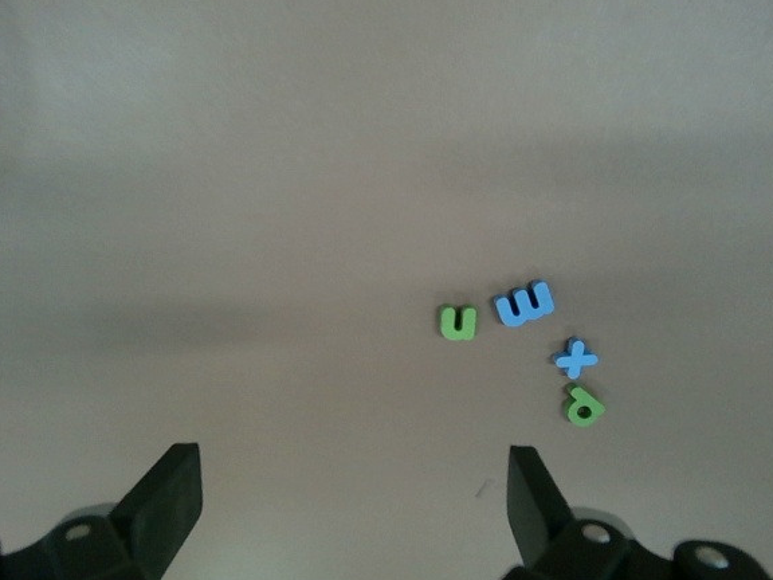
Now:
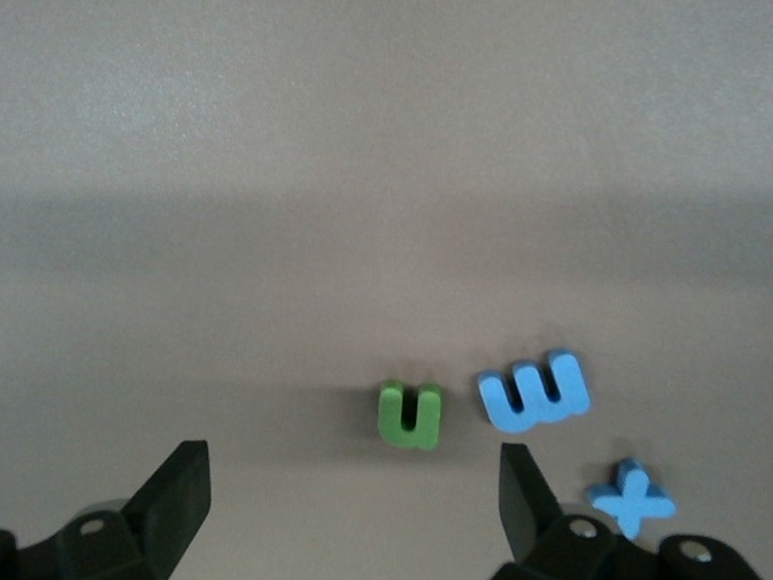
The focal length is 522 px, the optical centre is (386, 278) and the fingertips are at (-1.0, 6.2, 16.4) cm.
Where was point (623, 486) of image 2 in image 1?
[571, 351]
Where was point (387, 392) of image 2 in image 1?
[446, 311]
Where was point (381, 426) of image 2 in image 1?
[443, 329]
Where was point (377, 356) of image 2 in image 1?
[437, 290]
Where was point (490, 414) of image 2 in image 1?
[502, 317]
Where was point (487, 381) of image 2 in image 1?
[500, 300]
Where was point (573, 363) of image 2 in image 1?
[545, 286]
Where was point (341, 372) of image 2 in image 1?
[418, 300]
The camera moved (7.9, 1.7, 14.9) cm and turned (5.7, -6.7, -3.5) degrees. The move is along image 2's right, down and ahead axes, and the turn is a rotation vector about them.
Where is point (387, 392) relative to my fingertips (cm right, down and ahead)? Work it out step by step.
In image 1: (446, 311)
Lens distortion: small
Corrected for the turn = (446, 311) rotated by (-5.7, 6.7, 3.5) degrees = (506, 371)
Disparity in x = 506 - 387 = 119 px
Pixels from centre = 506 - 386 = 120 px
Depth = (focal length * move right - pixels from centre * move ahead) / disparity = (522 * 7.9 - 120 * 14.9) / 119 = (4123.8 - 1788) / 119 = 2335.8 / 119 = 19.6 cm
Right of the camera = (x - centre x) * depth / focal length = (387 - 386) * 19.6 / 522 = 0.0 cm
Down from the camera = (y - centre y) * depth / focal length = (392 - 278) * 19.6 / 522 = 4.3 cm
Offset = (right, down, depth) - fingertips = (0.0, 4.3, 19.6) - (-1.0, 6.2, 16.4) = (1.0, -1.9, 3.2) cm
Between the fingers? no
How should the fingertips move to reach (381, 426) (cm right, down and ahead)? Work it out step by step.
In image 1: (443, 329)
Lens distortion: small
Corrected for the turn = (443, 329) rotated by (-5.7, 6.7, 3.5) degrees = (502, 389)
Disparity in x = 502 - 381 = 121 px
Pixels from centre = 502 - 386 = 116 px
Depth = (focal length * move right - pixels from centre * move ahead) / disparity = (522 * 7.9 - 116 * 14.9) / 121 = (4123.8 - 1728.4) / 121 = 2395.4 / 121 = 19.8 cm
Right of the camera = (x - centre x) * depth / focal length = (381 - 386) * 19.8 / 522 = -0.2 cm
Down from the camera = (y - centre y) * depth / focal length = (426 - 278) * 19.8 / 522 = 5.6 cm
Offset = (right, down, depth) - fingertips = (-0.2, 5.6, 19.8) - (-1.0, 6.2, 16.4) = (0.8, -0.6, 3.4) cm
Between the fingers? no
